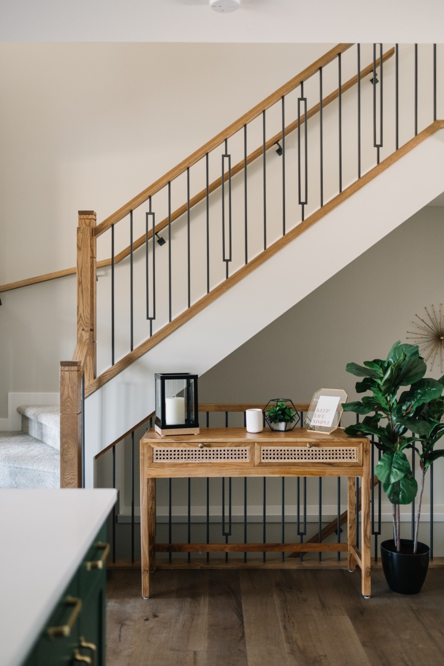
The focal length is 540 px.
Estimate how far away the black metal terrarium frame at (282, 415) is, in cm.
312.4
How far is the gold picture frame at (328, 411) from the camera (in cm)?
305.7
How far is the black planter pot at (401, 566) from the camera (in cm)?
291.4
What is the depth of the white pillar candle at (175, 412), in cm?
291.2
